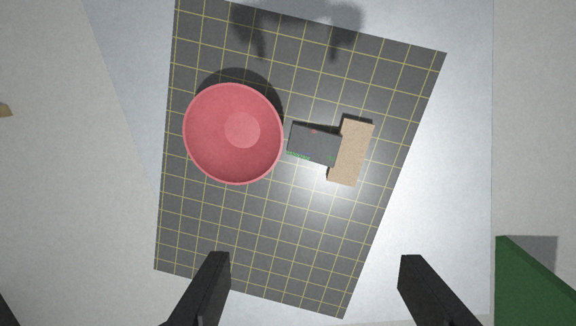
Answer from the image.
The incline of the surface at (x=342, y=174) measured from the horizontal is 0 degrees.
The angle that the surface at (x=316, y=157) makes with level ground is 14 degrees.
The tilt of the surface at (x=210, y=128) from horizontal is 48 degrees.
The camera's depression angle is 72 degrees.
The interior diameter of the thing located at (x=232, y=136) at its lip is 13.8 cm.
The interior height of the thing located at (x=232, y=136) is 5.2 cm.
